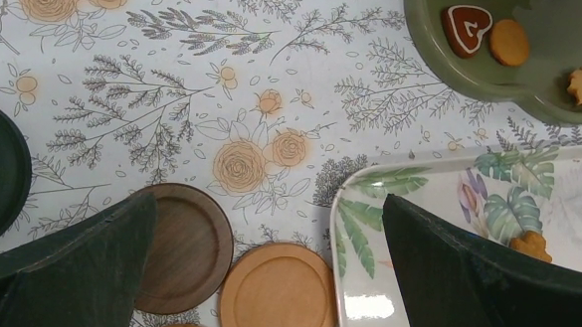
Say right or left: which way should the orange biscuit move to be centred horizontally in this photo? left
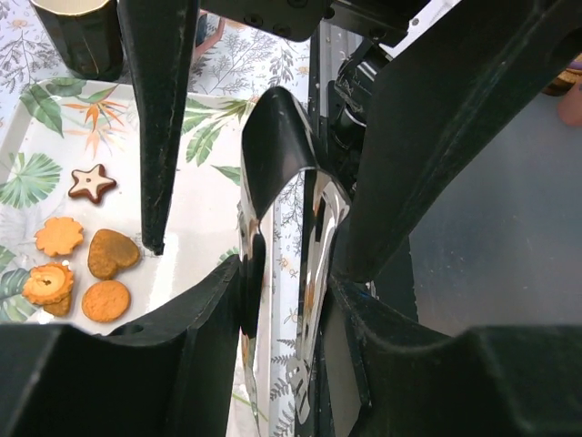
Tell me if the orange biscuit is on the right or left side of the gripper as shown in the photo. left
